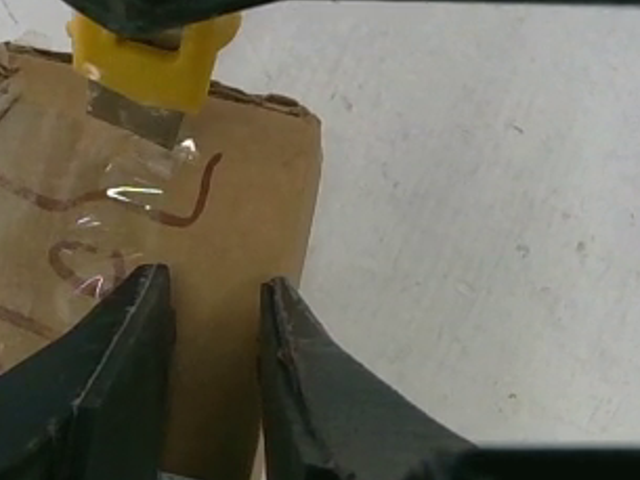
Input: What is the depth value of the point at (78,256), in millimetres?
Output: 144
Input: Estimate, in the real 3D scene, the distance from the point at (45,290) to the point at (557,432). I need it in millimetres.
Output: 146
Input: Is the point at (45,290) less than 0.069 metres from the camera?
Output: No
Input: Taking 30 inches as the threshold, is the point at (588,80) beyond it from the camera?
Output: No
